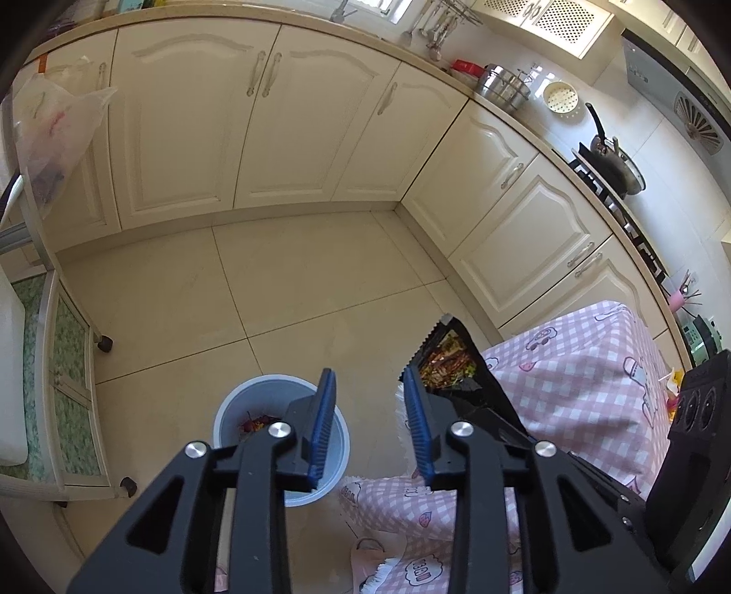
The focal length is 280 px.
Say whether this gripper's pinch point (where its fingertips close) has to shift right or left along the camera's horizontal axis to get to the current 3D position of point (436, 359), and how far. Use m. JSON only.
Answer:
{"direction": "right", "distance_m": 0.041}

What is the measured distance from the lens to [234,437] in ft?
1.603

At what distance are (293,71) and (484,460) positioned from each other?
87.4 centimetres

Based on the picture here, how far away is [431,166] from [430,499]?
1.297 metres

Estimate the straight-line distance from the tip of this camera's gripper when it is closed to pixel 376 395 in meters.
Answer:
0.752

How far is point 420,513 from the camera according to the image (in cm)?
30.9

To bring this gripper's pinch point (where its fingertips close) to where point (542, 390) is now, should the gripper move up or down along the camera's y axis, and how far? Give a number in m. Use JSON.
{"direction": "down", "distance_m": 0.063}

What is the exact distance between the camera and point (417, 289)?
1.191m

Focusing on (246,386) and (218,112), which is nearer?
(246,386)

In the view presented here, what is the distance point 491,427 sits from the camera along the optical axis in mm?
131

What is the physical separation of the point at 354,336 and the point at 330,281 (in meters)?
0.227

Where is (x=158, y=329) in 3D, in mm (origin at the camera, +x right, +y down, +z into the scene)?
(-604, 69, 646)

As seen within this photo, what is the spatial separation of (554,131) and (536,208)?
73.5cm

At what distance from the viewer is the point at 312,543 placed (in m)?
0.512

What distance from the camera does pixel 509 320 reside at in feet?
3.602

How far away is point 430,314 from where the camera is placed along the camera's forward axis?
114.1 centimetres

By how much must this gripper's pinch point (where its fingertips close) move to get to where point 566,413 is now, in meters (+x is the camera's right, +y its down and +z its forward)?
(0.212, 0.081, 0.099)

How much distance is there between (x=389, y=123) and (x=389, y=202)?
0.500 m

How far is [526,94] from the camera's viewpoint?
101.5 cm

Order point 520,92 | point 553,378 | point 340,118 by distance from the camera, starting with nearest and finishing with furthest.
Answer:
point 553,378 → point 340,118 → point 520,92

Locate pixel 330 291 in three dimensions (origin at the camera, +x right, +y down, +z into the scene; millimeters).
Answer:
(-133, -47, 989)

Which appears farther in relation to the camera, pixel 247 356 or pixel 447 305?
pixel 447 305

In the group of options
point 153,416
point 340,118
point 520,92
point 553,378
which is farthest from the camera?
point 520,92

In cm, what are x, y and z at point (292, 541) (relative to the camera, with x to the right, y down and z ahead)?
(-18.9, 59.0, 49.9)

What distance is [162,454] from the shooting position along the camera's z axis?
48.5 centimetres

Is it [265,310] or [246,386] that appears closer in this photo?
[246,386]

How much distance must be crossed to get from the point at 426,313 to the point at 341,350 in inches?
16.57
